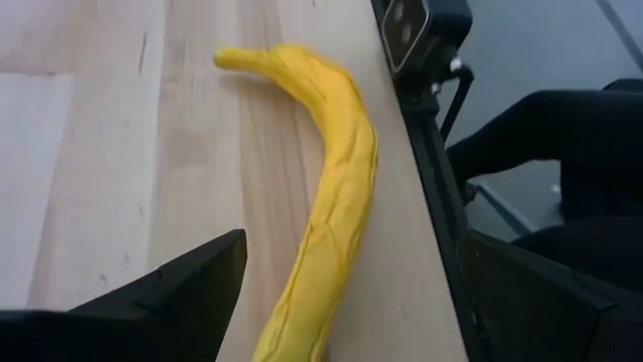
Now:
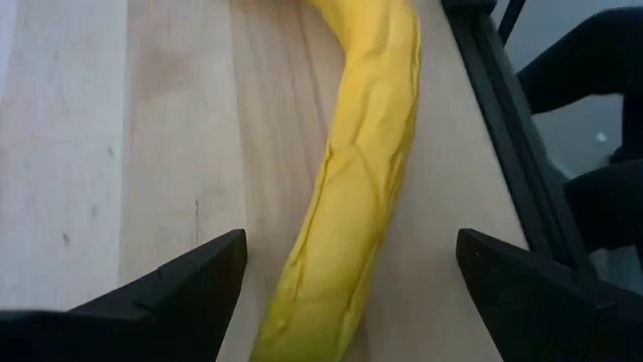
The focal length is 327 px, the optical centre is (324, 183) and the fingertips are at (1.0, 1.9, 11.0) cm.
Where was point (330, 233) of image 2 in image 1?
[307, 285]
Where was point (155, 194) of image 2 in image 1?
[175, 247]
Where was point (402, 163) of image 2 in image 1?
[359, 238]
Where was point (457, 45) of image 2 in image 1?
[409, 138]
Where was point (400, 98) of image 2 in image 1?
[360, 193]
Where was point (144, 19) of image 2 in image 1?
[170, 106]
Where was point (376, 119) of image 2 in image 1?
[343, 207]
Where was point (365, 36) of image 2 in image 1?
[339, 147]
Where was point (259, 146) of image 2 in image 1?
[257, 212]
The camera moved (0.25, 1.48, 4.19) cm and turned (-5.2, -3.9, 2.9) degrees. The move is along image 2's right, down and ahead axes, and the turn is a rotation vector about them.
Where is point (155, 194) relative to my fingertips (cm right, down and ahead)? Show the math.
Same point in image 1: (175, 247)
Lens distortion: small
Without the rotation = (175, 247) rotated by (5.2, 3.9, -2.9) degrees = (206, 222)
Shift in x = 206 − 155 = 51 px
Pixels from centre = 206 − 324 = -118 px
Depth = (focal length × move right − pixels from centre × move ahead) / shift = (327 × 0.25 − (-118) × 4.19) / 51 = (81.75 − (-494.42)) / 51 = 576.17 / 51 = 11.3 cm
Right of the camera = (x − centre x) × depth / focal length = (155 − 324) × 11.3 / 327 = -5.8 cm
Down from the camera = (y − centre y) × depth / focal length = (194 − 183) × 11.3 / 327 = 0.4 cm
Offset = (right, down, depth) − fingertips = (-5.8, 0.4, 11.3) − (1.0, 1.9, 11.0) = (-6.8, -1.5, 0.3) cm
Would the fingertips close on that exact spot? no
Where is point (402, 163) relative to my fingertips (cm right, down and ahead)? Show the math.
Same point in image 1: (359, 238)
Lens distortion: small
Without the rotation = (359, 238) rotated by (5.2, 3.9, -2.9) degrees = (383, 206)
Shift in y = 206 − 163 = 43 px
Pixels from centre = 206 − 183 = 23 px
Depth = (focal length × move down − pixels from centre × move ahead) / shift = (327 × 1.48 − 23 × 4.19) / 43 = (483.96 − 96.37) / 43 = 387.59 / 43 = 9.0 cm
Right of the camera = (x − centre x) × depth / focal length = (402 − 324) × 9.0 / 327 = 2.1 cm
Down from the camera = (y − centre y) × depth / focal length = (163 − 183) × 9.0 / 327 = -0.6 cm
Offset = (right, down, depth) − fingertips = (2.1, -0.6, 9.0) − (1.0, 1.9, 11.0) = (1.1, -2.5, -2.0) cm
Would the fingertips close on that exact spot? no
